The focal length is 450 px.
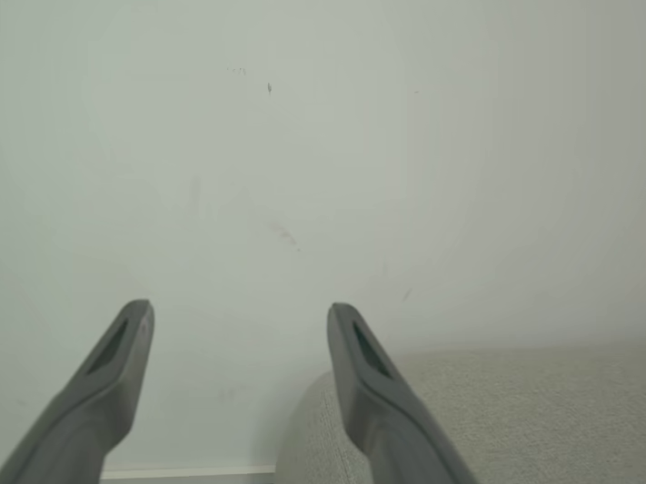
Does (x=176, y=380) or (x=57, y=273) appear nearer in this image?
(x=57, y=273)

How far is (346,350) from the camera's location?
90 millimetres

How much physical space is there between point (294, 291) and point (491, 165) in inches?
10.78

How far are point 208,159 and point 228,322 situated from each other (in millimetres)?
207

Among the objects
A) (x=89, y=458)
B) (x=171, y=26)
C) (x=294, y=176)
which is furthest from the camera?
(x=294, y=176)

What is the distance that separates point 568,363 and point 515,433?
0.431ft

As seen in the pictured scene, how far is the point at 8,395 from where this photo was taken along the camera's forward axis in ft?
1.690

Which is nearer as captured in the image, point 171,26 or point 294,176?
point 171,26

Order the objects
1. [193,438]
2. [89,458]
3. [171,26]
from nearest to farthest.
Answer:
[89,458] → [171,26] → [193,438]

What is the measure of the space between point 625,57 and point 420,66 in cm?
23.3

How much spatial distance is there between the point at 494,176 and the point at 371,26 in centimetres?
22.4

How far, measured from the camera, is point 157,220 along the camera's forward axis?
0.498 meters

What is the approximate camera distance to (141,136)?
470mm

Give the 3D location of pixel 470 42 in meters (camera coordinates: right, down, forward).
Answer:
(0.151, -0.210, 0.519)

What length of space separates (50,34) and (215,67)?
17.0 centimetres

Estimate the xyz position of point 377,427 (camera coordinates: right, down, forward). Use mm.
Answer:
(9, 33, 77)

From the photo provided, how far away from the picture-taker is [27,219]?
463mm

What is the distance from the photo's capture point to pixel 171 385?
1.848ft

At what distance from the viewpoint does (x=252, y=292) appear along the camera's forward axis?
54.9cm

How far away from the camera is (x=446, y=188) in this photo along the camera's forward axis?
562 mm

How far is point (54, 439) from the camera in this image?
0.061 meters

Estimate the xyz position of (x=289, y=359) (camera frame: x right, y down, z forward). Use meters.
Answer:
(-0.047, 0.159, 0.589)

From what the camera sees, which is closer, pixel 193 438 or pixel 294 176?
pixel 294 176
